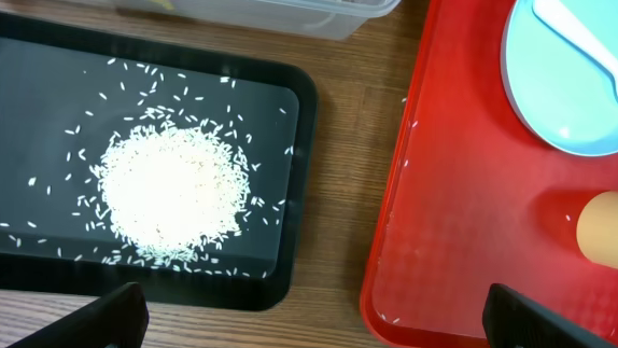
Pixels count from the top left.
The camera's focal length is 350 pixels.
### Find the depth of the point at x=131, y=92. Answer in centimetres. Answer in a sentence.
The distance between the lens and the point at x=131, y=92 is 27.6 cm.

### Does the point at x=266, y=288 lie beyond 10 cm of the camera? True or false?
True

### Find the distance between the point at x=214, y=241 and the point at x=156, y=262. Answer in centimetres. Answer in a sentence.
As the crow flies, the point at x=214, y=241 to the point at x=156, y=262 is 5.0 cm.

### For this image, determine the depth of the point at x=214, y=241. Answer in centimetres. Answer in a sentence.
The depth of the point at x=214, y=241 is 29.6 cm.

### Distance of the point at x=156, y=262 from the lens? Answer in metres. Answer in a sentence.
The z-distance from the camera to the point at x=156, y=262 is 0.292 m.

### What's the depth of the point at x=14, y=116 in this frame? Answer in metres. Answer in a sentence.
The camera is separated from the point at x=14, y=116 by 0.270 m.

